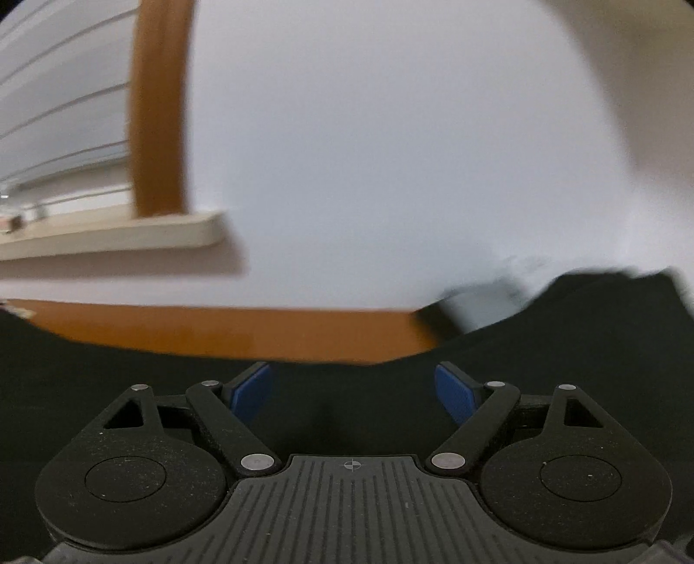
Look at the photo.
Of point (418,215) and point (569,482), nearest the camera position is point (569,482).
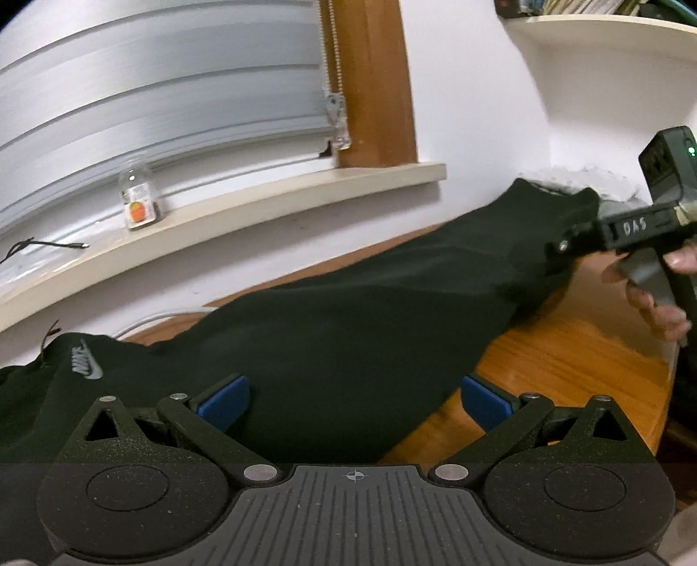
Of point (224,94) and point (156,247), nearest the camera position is point (156,247).
